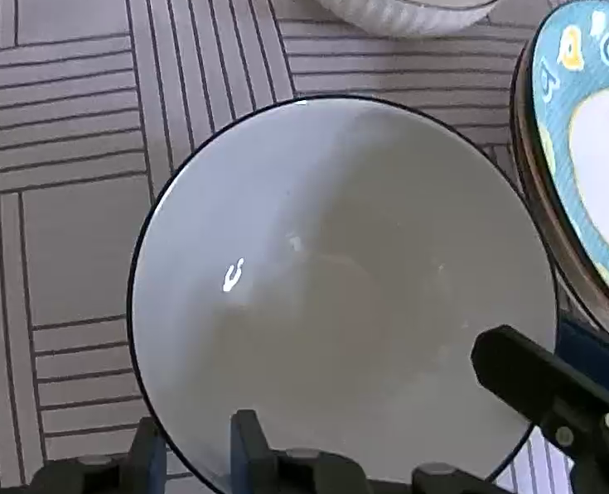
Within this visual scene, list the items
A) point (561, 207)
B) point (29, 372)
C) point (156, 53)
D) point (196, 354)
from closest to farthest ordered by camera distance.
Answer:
point (196, 354) < point (29, 372) < point (561, 207) < point (156, 53)

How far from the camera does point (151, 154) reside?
262 millimetres

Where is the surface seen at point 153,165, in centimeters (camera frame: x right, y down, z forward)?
(-6.3, -3.5, 26.0)

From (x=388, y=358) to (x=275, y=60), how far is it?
16.3cm

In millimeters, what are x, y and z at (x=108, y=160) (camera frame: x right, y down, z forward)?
(-82, -38, 256)

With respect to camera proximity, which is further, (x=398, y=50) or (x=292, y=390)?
(x=398, y=50)

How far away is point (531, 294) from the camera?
6.68 inches

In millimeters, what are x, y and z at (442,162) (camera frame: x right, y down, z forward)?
(40, -24, 178)

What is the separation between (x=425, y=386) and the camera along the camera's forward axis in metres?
0.184

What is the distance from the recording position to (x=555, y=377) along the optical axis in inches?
5.57

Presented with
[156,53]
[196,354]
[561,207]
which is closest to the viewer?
[196,354]

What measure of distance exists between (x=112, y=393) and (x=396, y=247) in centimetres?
12.0

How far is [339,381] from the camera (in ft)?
0.622

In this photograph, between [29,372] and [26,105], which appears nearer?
[29,372]

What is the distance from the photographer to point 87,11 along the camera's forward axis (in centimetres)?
27.8

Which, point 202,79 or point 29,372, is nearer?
point 29,372

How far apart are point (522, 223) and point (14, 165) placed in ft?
0.657

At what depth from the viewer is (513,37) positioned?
337 mm

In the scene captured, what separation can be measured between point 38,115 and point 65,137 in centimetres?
1.7

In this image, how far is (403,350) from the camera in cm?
19.2

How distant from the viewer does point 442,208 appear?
0.602ft

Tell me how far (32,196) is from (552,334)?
0.665 ft
